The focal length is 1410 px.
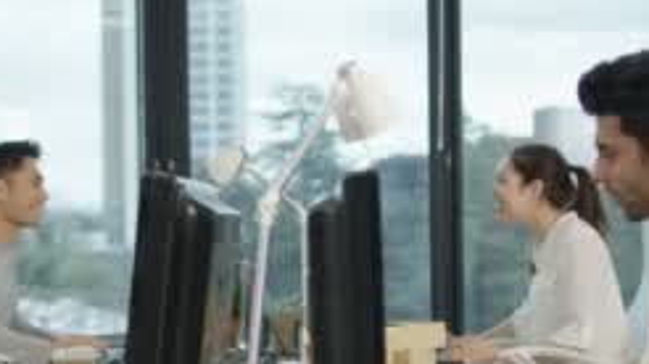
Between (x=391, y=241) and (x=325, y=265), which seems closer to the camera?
(x=325, y=265)

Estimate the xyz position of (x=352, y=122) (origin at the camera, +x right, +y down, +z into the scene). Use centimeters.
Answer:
(4, -8, 191)

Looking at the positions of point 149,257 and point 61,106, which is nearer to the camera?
point 149,257

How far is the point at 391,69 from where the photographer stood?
568cm

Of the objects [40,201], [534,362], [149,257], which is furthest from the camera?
[40,201]

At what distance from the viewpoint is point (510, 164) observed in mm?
4265

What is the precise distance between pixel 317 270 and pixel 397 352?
1511 mm

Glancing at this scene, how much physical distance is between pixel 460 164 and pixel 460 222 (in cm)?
23

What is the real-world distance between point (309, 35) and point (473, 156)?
2.68 feet

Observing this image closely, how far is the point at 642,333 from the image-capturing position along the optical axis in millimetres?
4084

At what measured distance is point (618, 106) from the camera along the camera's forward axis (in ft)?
7.84

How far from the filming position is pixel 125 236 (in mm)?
5773

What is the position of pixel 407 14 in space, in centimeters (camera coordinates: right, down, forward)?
(33, -66, 569)

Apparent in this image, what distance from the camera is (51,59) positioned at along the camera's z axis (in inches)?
225

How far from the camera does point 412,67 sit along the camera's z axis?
18.6ft

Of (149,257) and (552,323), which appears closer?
(149,257)

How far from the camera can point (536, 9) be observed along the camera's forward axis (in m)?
5.72

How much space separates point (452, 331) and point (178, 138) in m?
1.34

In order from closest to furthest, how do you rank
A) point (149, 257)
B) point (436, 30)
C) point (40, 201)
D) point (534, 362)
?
point (149, 257), point (534, 362), point (40, 201), point (436, 30)

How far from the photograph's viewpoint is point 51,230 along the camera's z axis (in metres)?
5.75

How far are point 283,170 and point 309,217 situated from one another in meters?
0.23

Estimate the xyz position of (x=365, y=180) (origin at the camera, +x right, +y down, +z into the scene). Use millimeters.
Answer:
(51, -1, 1778)

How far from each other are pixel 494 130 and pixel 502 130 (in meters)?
0.03
